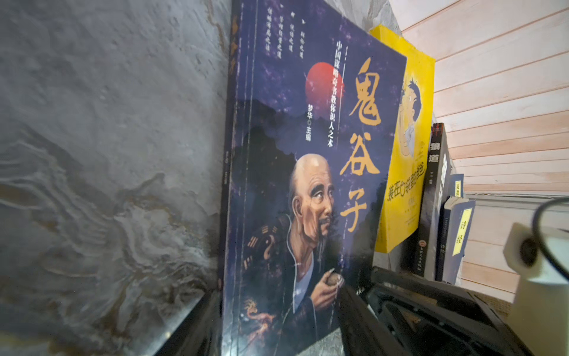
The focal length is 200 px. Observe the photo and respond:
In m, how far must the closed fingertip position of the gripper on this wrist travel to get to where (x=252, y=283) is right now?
0.016

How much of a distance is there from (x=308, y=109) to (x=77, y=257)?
11.8cm

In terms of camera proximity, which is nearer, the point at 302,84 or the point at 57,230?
the point at 57,230

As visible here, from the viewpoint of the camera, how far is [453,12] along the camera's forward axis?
0.252 meters

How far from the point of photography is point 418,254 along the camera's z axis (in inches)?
9.95

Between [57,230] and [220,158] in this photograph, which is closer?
[57,230]

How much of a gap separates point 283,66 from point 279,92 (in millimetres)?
13

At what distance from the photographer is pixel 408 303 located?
0.148 metres

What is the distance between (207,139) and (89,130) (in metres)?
0.042

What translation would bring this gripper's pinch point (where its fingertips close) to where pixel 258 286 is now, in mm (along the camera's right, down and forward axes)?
(-11, 0, 9)

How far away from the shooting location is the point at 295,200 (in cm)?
11.5

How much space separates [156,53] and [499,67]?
460 millimetres

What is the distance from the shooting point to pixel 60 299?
0.067 m

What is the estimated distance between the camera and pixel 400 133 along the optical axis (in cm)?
21.7

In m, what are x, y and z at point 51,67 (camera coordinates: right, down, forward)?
(-0.074, -0.035, 0.065)

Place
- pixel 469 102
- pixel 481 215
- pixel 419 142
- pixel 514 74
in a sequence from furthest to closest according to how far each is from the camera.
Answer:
pixel 481 215 → pixel 469 102 → pixel 514 74 → pixel 419 142

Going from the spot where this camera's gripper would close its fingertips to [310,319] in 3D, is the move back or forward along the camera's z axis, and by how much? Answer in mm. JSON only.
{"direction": "forward", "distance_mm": 36}

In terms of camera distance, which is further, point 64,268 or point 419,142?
point 419,142

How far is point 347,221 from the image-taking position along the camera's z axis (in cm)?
14.5

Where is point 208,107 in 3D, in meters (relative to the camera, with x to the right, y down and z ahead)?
(-0.035, -0.034, 0.098)

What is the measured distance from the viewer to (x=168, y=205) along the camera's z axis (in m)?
0.088

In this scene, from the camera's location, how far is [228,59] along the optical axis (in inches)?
4.09

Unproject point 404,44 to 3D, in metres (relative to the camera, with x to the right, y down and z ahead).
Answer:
(0.133, -0.136, 0.210)

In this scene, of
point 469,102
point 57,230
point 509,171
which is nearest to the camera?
point 57,230

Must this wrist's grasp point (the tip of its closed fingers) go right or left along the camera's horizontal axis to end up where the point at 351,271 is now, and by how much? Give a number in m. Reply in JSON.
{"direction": "right", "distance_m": 0.055}

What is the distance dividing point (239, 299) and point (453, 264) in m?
0.460

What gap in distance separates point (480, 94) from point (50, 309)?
54.9 cm
